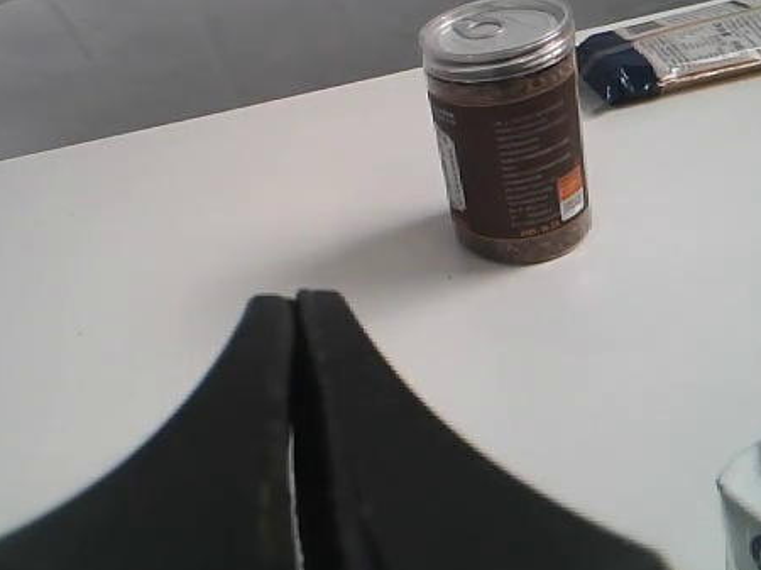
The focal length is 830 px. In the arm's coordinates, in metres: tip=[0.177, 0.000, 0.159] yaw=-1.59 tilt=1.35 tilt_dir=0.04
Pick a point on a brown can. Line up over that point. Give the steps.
Brown can: at (506, 127)
Going straight down, the gripper lands: below the picture
Error right in the picture ≈ 0.070 m
Error up in the picture ≈ 0.242 m
Picture right, in the arm's axes = (cos(yaw), sin(yaw)) = (cos(-1.59), sin(-1.59)) = (-0.019, -1.000)
Picture up, in the arm's axes = (-sin(yaw), cos(yaw)) = (1.000, -0.019)
Move = error right × picture right + error up × picture up = 0.070 × (-0.019, -1.000) + 0.242 × (1.000, -0.019) = (0.241, -0.075) m
New position = tip + move = (0.177, 0.000) + (0.241, -0.075) = (0.418, -0.075) m
Distance to move = √(0.241² + (-0.075)²) = 0.252 m
Lined up before moving (within 0.02 m)? 0.252 ≥ 0.02, so no
